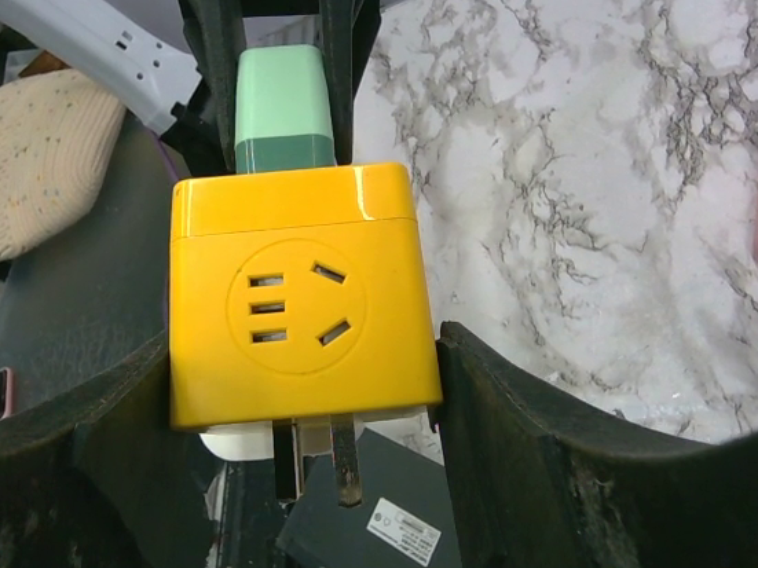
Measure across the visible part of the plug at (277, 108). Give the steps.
Real size ≈ 2.6 cm
Endpoints: (235, 112), (329, 104)
Size in the image = √((329 - 235)² + (112 - 104)²) = 94 px
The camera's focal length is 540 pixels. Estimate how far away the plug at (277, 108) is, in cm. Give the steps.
Depth = focal length × real size / size in the image = 540 × 2.6 / 94 = 14.9 cm
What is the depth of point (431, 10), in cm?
61.8
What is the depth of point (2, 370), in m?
0.650
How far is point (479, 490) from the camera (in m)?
0.100
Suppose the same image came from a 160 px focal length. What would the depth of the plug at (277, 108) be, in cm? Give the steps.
Depth = focal length × real size / size in the image = 160 × 2.6 / 94 = 4.4 cm
